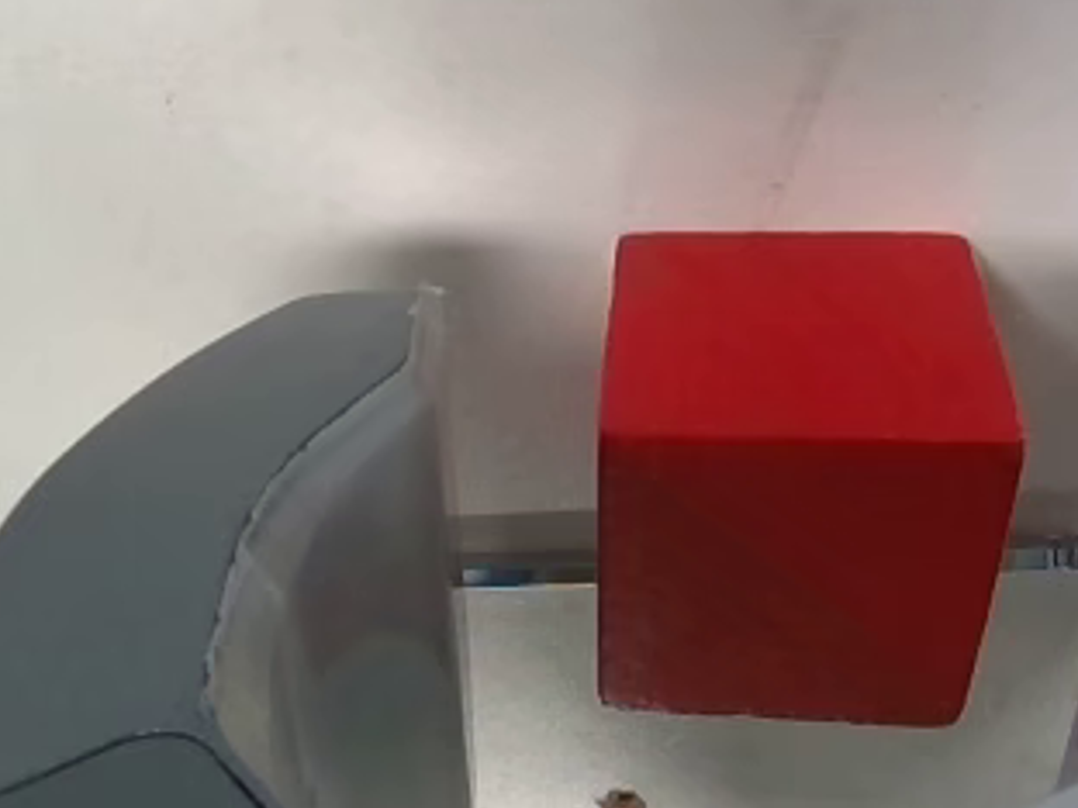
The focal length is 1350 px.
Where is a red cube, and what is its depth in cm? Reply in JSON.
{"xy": [806, 426], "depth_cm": 12.5}
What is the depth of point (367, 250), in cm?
16.6
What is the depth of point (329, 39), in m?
0.150
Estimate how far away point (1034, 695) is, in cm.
19.3
